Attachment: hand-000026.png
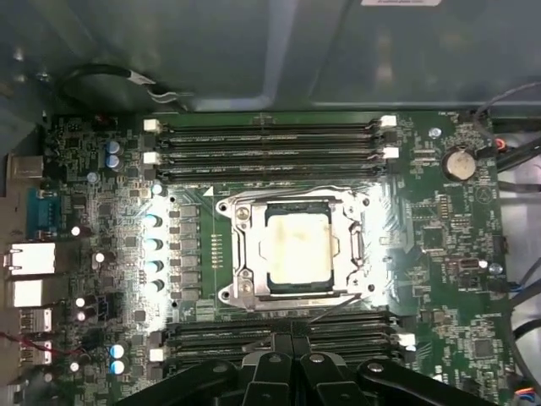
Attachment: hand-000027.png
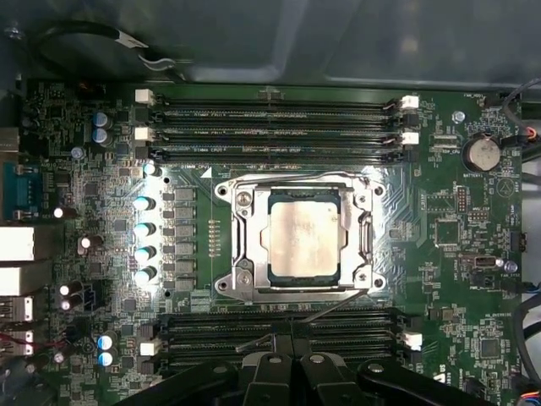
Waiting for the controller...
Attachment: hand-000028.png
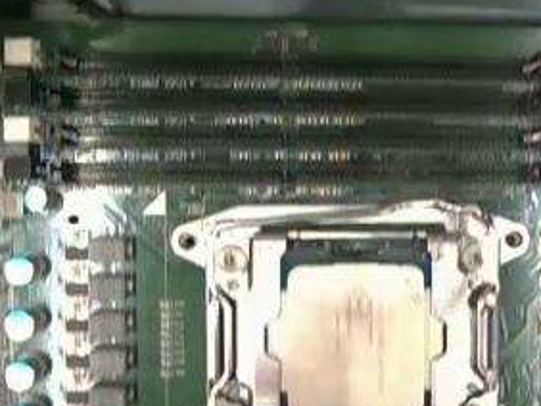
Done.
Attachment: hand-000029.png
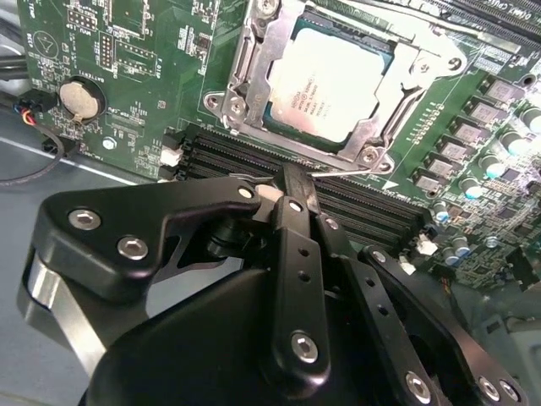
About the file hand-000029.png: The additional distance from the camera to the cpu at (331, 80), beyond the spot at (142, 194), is 59 mm.
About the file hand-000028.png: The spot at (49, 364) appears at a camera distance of 222 mm.
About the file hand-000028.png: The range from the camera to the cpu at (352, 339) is 212 mm.
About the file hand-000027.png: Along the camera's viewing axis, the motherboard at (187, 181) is 197 mm out.
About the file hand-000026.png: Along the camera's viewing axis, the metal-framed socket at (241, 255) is 212 mm out.
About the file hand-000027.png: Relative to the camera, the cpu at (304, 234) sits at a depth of 195 mm.
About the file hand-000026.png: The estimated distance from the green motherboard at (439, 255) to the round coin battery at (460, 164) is 64 mm.
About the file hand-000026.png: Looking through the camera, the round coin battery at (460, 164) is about 226 mm away.
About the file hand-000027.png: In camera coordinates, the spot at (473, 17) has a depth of 133 mm.
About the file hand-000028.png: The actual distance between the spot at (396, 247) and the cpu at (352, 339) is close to 29 mm.
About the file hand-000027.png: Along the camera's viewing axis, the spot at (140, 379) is 196 mm out.
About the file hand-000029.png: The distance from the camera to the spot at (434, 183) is 171 mm.
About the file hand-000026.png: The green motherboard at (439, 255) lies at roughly 226 mm from the camera.
